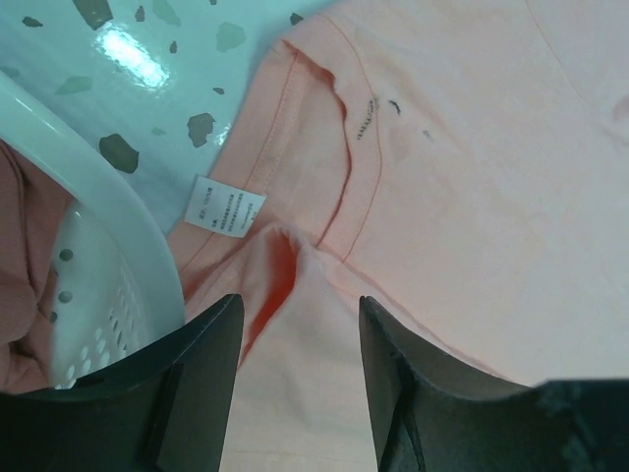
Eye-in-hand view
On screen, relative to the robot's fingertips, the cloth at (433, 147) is higher.
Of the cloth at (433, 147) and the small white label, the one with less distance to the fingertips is the small white label.
